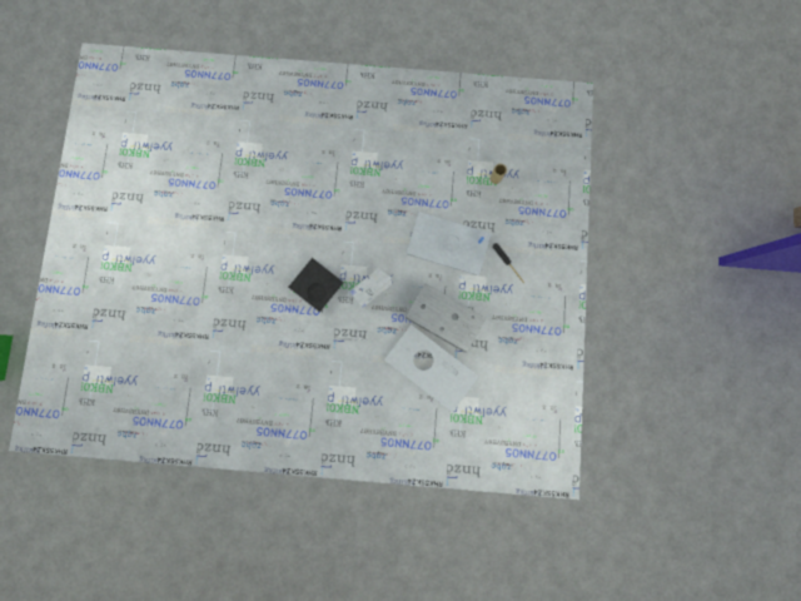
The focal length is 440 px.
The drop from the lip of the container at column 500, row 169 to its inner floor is 47 millimetres.
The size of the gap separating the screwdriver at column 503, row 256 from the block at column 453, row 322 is 126 millimetres.
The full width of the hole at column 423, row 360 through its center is 46 millimetres.
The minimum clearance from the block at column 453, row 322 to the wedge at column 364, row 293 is 66 millimetres.
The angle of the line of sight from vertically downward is 7°.
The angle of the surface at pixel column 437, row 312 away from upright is 90°.
